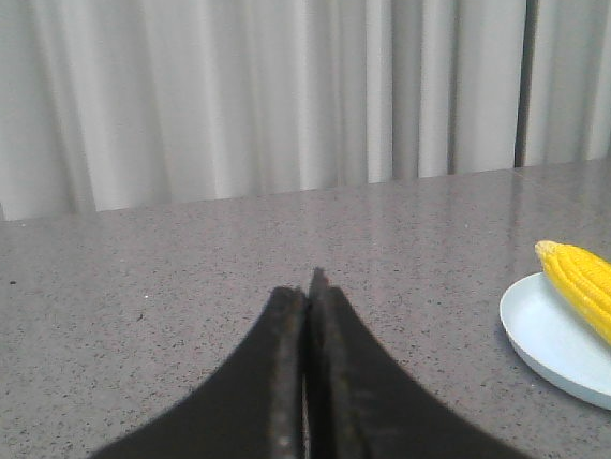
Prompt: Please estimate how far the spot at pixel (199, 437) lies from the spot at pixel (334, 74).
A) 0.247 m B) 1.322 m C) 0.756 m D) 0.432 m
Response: C

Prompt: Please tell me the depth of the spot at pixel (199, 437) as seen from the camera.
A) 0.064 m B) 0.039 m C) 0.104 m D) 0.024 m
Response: A

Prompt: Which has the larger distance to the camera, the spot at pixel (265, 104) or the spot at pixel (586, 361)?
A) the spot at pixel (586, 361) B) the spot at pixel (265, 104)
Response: B

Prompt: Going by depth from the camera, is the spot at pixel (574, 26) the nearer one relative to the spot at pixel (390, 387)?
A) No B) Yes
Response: A

